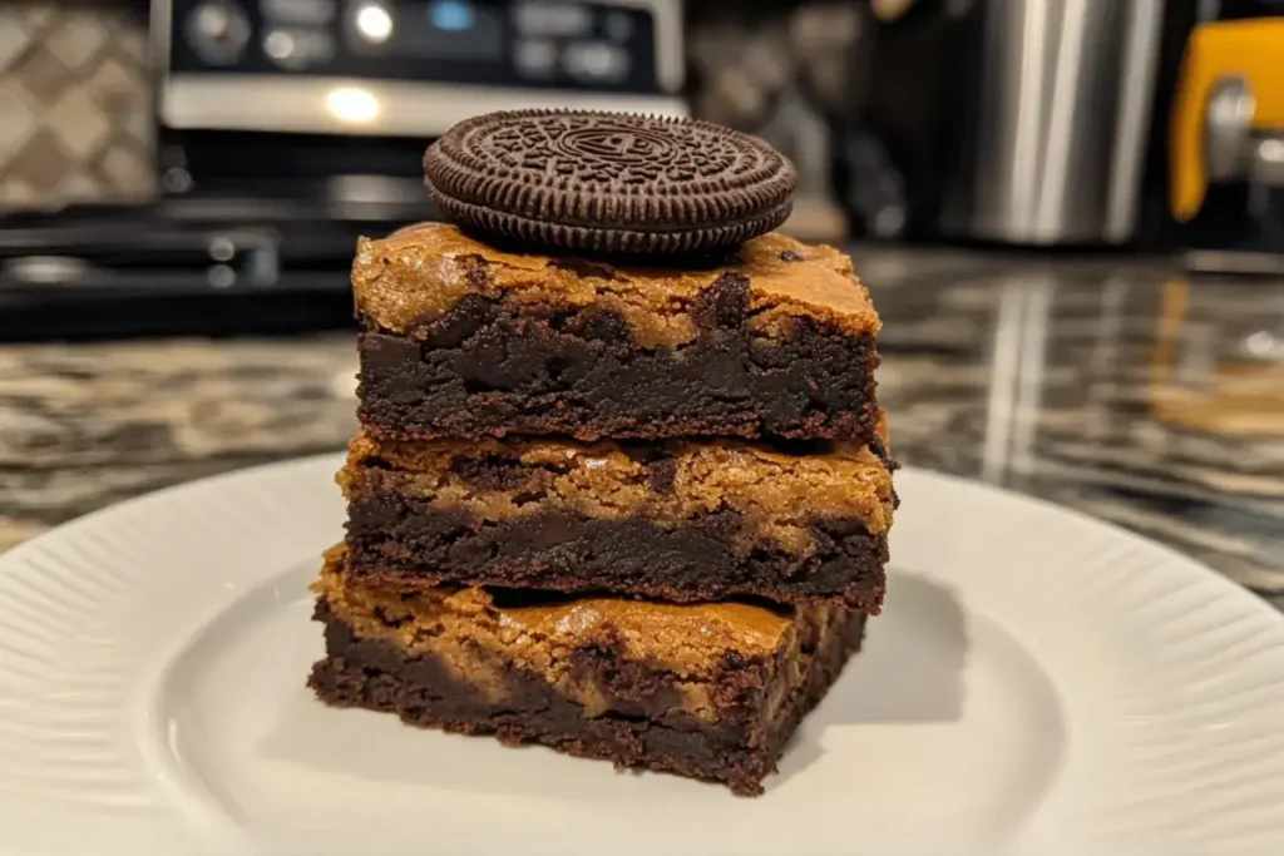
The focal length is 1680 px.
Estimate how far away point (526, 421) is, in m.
0.205
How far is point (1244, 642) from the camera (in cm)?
20.5
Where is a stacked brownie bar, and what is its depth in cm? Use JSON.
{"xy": [608, 458], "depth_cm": 20.7}
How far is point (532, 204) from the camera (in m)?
0.196
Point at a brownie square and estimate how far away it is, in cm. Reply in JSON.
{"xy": [587, 673], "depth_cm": 21.0}
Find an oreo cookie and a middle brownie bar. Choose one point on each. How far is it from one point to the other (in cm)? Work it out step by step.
Oreo cookie: at (608, 182), depth: about 19.7 cm
Middle brownie bar: at (625, 519), depth: about 20.8 cm
Difference in the image plane: about 4.0 cm
Depth difference = 20.8 - 19.7 = 1.1 cm
Straight-line distance = sqrt(difference in the image plane^2 + depth difference^2) = sqrt(4.0^2 + 1.1^2) = 4.1 cm
